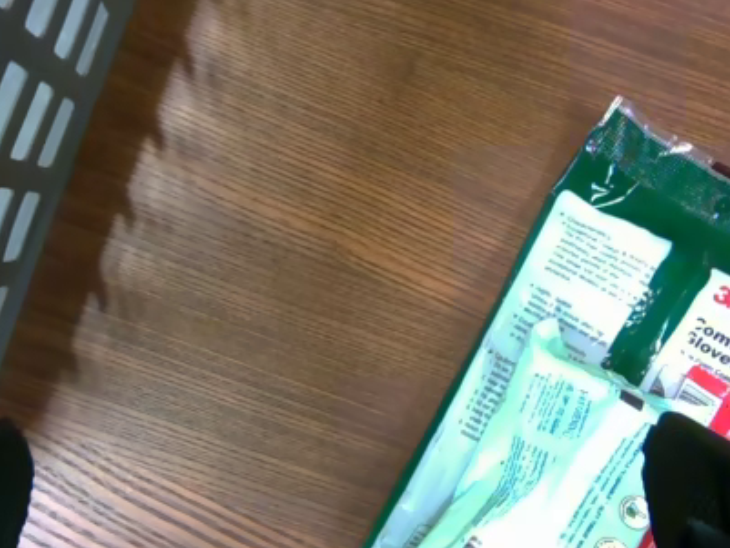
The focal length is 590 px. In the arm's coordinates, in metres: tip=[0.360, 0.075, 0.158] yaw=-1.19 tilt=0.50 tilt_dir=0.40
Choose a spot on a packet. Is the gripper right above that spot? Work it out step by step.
Packet: at (694, 279)
Spot straight below the gripper: (337, 332)
Offset right in the picture ≈ 0.154 m
Offset up in the picture ≈ 0.027 m
Picture right, in the arm's axes = (cos(yaw), sin(yaw)) = (cos(-1.19), sin(-1.19)) = (0.372, -0.928)
Picture up, in the arm's axes = (-sin(yaw), cos(yaw)) = (0.928, 0.372)
Move = offset right × picture right + offset up × picture up = 0.154 × (0.372, -0.928) + 0.027 × (0.928, 0.372) = (0.082, -0.133) m
New position = tip + move = (0.360, 0.075) + (0.082, -0.133) = (0.442, -0.058) m
Length of the move = √(0.082² + (-0.133)²) = 0.156 m
Lined up (within 0.02 m)? 0.156 ≥ 0.02, so no
